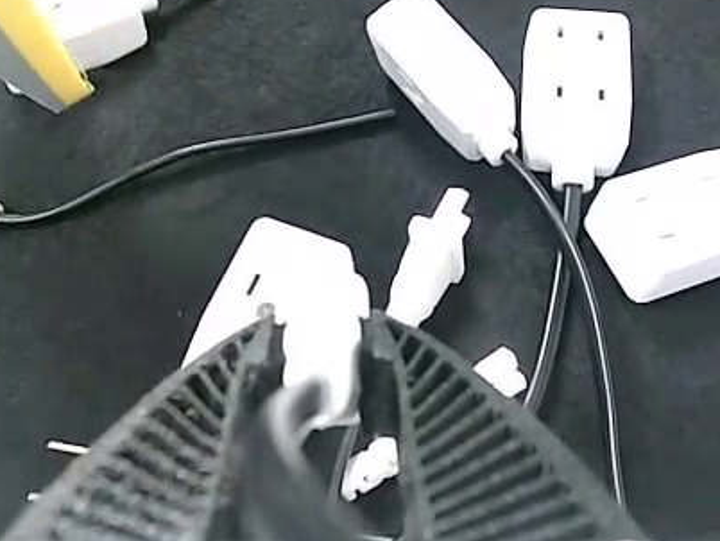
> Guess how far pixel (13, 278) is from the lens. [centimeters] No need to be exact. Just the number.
24
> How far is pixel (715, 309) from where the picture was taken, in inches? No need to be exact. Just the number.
8
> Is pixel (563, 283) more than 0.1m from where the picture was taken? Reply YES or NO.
YES
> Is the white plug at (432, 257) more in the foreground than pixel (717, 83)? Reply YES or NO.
YES
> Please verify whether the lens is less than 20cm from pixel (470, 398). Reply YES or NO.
YES
